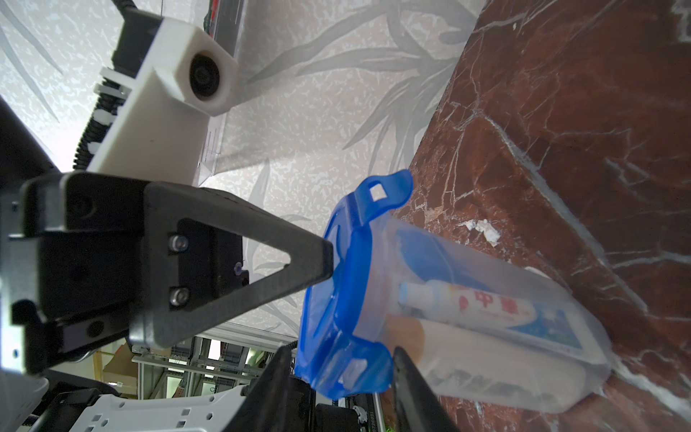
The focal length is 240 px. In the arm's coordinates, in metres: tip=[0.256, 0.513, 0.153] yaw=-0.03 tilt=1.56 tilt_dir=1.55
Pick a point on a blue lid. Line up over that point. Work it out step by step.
Blue lid: at (344, 365)
Where the gripper would land: (339, 356)
Error right in the image ~ 0.001 m
Error up in the image ~ -0.003 m
Image right, in the arm's axes = (cos(yaw), sin(yaw)) = (cos(-0.03), sin(-0.03)) = (1.000, -0.030)
Image up, in the arm's axes = (-sin(yaw), cos(yaw)) = (0.030, 1.000)
Move = error right * image right + error up * image up = 0.001 * (1.000, -0.030) + (-0.003) * (0.030, 1.000) = (0.001, -0.003) m
Goal = tip + move = (0.256, 0.513) + (0.001, -0.003) = (0.257, 0.510) m
Distance to move = sqrt(0.001**2 + (-0.003)**2) = 0.003 m
Lined up to begin with (within 0.02 m)? 0.003 < 0.02, so yes
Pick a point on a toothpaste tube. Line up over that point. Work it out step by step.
Toothpaste tube: at (545, 326)
Where the gripper would land: (339, 356)
Error right in the image ~ 0.028 m
Error up in the image ~ 0.022 m
Image right, in the arm's axes = (cos(yaw), sin(yaw)) = (cos(-0.03), sin(-0.03)) = (1.000, -0.030)
Image up, in the arm's axes = (-sin(yaw), cos(yaw)) = (0.030, 1.000)
Move = error right * image right + error up * image up = 0.028 * (1.000, -0.030) + 0.022 * (0.030, 1.000) = (0.029, 0.021) m
Goal = tip + move = (0.256, 0.513) + (0.029, 0.021) = (0.285, 0.534) m
Distance to move = sqrt(0.029**2 + 0.021**2) = 0.036 m
Lined up to begin with (within 0.02 m)? 0.036 >= 0.02, so no
